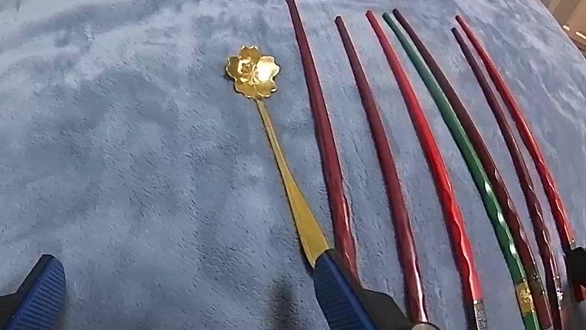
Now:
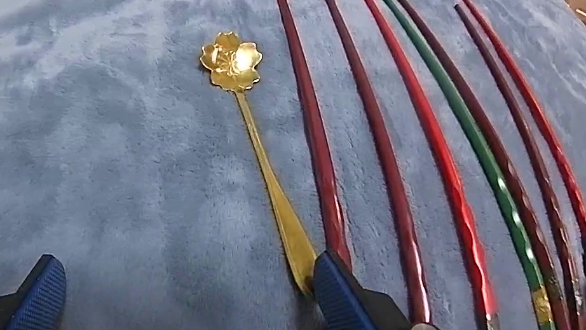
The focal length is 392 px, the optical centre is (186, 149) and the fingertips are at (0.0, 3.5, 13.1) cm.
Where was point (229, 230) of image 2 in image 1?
[252, 216]
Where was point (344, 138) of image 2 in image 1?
[350, 144]
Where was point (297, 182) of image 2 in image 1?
[308, 179]
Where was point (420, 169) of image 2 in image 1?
[415, 173]
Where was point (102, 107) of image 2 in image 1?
[140, 107]
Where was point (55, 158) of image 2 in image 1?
[99, 149]
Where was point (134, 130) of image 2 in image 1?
[169, 128]
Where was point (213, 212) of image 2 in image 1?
[238, 201]
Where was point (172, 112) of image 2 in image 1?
[201, 114]
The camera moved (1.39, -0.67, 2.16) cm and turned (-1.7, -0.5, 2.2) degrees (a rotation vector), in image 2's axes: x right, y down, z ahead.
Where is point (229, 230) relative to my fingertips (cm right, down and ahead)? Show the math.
Same point in image 1: (252, 216)
Lens distortion: small
With the camera's turn undone = (252, 216) rotated by (1.7, 0.5, -2.2) degrees = (258, 202)
Disparity in x = 258 − 229 = 29 px
Pixels from centre = 258 − 186 = 72 px
Depth = (focal length × move right − pixels from centre × move ahead) / disparity = (392 × 1.39 − 72 × 2.16) / 29 = (544.88 − 155.52) / 29 = 389.36 / 29 = 13.4 cm
Right of the camera = (x − centre x) × depth / focal length = (229 − 186) × 13.4 / 392 = 1.5 cm
Down from the camera = (y − centre y) × depth / focal length = (230 − 149) × 13.4 / 392 = 2.8 cm
From the fingertips = (right, down, depth) − fingertips = (1.5, 2.8, 13.4) − (0.0, 3.5, 13.1) = (1.5, -0.7, 0.3) cm
Between the fingers? yes
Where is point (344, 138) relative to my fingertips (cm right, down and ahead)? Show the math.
Same point in image 1: (350, 144)
Lens distortion: too large to triangulate
Estimated depth ≈ 16.1 cm
Right of the camera ≈ 6.9 cm
Down from the camera ≈ -0.5 cm
From the fingertips = (right, down, depth) − fingertips = (6.9, -0.5, 16.1) − (0.0, 3.5, 13.1) = (6.9, -4.0, 3.0) cm
Between the fingers? no
